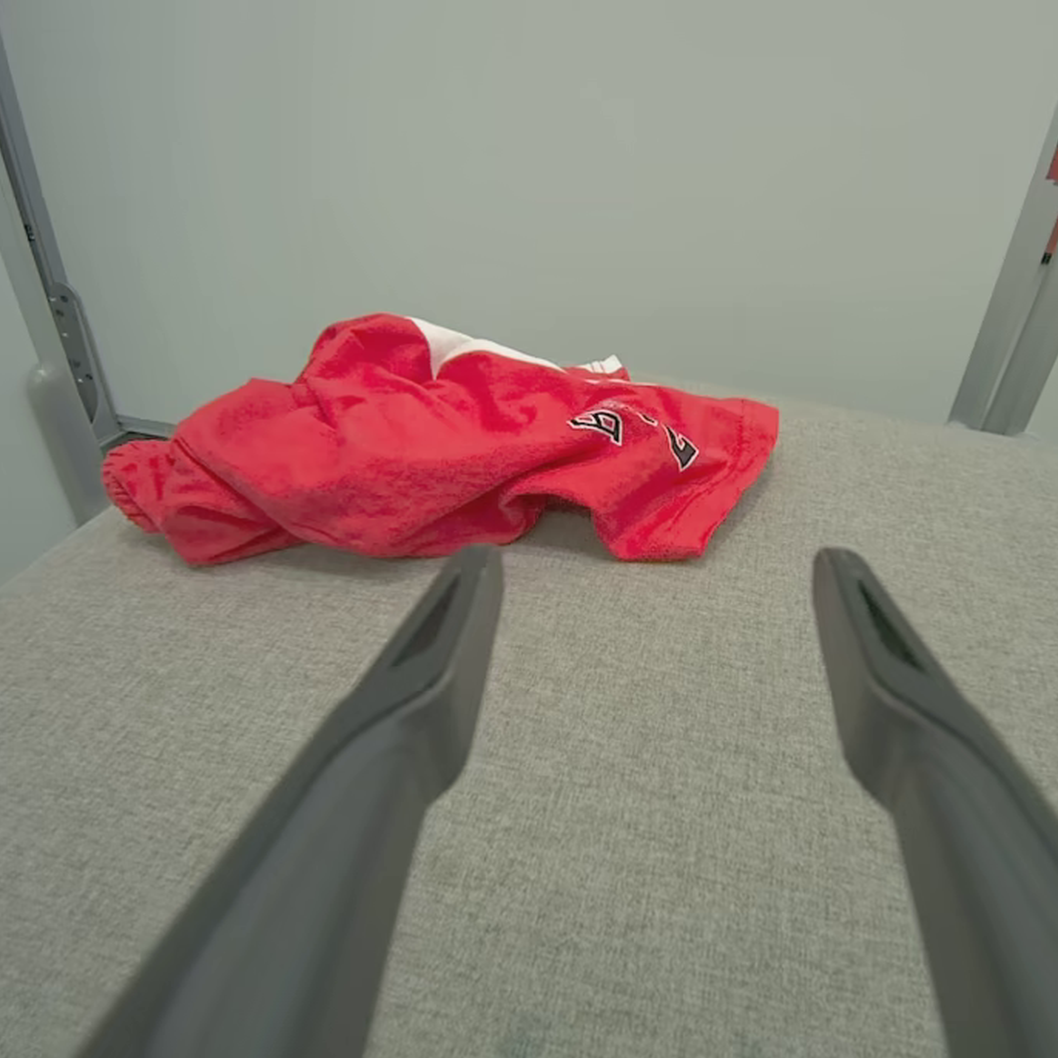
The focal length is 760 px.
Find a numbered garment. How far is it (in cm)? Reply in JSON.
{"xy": [404, 457], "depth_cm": 26.1}
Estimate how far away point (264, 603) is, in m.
0.26
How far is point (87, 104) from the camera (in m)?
0.71
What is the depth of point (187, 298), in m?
0.81
